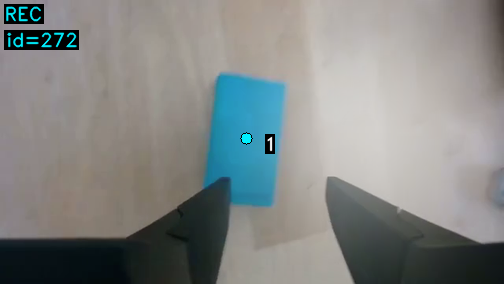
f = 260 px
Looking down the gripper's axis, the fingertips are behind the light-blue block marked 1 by 2.1cm.
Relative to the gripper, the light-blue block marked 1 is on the left.
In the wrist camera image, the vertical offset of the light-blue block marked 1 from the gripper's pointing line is 1.4cm up.
